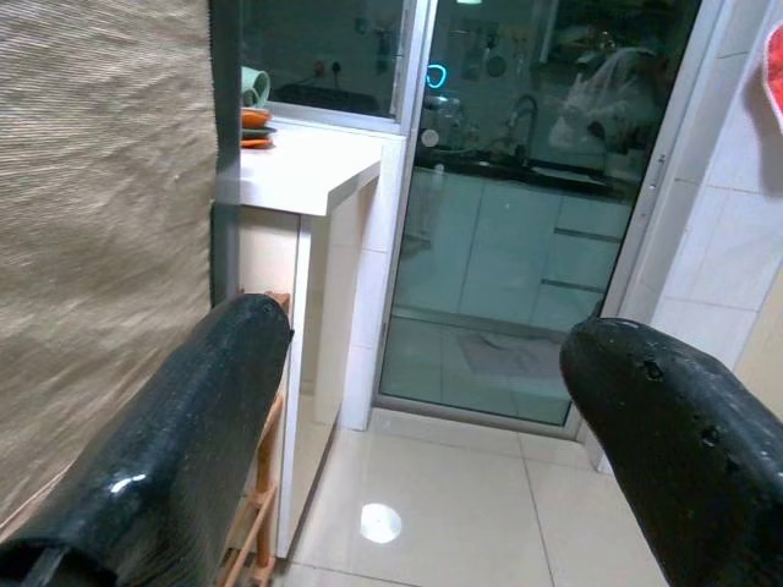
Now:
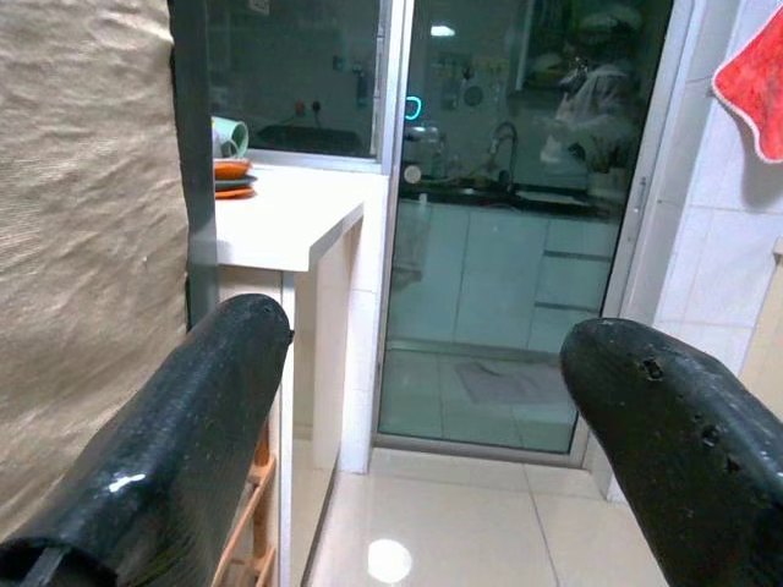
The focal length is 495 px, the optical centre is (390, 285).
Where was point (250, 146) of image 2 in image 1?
[270, 98]
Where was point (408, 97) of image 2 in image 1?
[431, 62]
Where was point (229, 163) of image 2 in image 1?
[250, 111]
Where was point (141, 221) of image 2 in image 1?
[175, 139]
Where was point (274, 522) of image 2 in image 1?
[277, 463]
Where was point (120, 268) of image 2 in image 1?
[154, 180]
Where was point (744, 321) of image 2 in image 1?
[748, 305]
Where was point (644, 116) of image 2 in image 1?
[667, 96]
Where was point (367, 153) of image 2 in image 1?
[387, 113]
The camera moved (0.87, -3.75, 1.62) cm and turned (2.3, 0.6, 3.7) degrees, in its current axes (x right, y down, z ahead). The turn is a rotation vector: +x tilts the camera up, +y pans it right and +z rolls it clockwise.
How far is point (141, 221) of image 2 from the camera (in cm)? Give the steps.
Same point in image 1: (175, 139)
Lens distortion: small
With the camera's turn undone = (175, 139) rotated by (-2.3, -0.6, -3.7) degrees = (163, 174)
Parallax in y = 174 - 221 = -47 px
Pixels from centre = 174 - 285 = -111 px
Depth = (focal length * move down - pixels from centre * move ahead) / parallax = (495 * (-3.75) - (-111) * 1.62) / (-47) = (-1856.25 - (-179.82)) / (-47) = -1676.43 / (-47) = 35.7 cm
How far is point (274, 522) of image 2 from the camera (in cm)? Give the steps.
Same point in image 1: (277, 463)
Lens distortion: small
With the camera's turn undone = (277, 463) rotated by (-2.3, -0.6, -3.7) degrees = (282, 493)
Parallax in y = 493 - 522 = -29 px
Pixels from centre = 493 - 285 = 208 px
Depth = (focal length * move down - pixels from centre * move ahead) / parallax = (495 * (-3.75) - 208 * 1.62) / (-29) = (-1856.25 - 336.96) / (-29) = -2193.21 / (-29) = 75.6 cm
